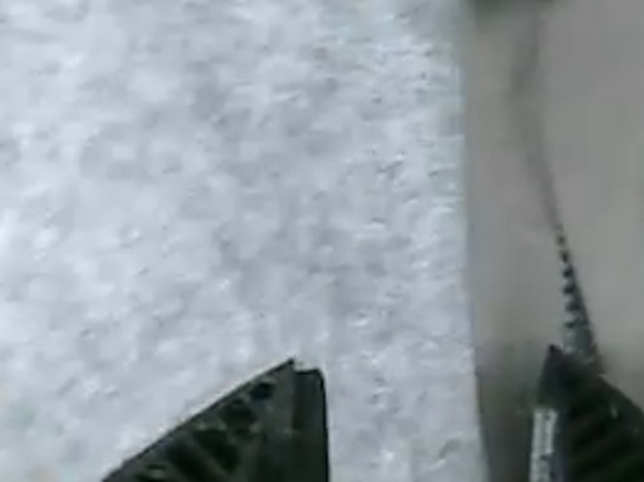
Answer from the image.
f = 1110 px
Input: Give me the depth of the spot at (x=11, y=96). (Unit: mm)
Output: 153 mm.
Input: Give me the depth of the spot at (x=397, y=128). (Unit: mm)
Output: 136 mm.
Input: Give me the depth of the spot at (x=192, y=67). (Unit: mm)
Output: 142 mm.
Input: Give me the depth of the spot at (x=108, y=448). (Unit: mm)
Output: 172 mm.
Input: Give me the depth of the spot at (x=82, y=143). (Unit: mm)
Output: 153 mm.
